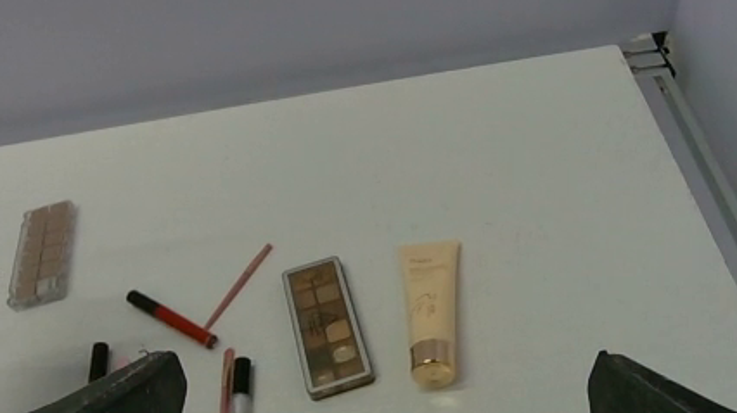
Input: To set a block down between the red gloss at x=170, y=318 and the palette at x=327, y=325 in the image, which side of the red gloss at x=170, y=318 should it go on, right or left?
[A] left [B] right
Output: B
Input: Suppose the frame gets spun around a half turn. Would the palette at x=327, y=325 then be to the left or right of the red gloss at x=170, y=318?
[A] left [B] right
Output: A
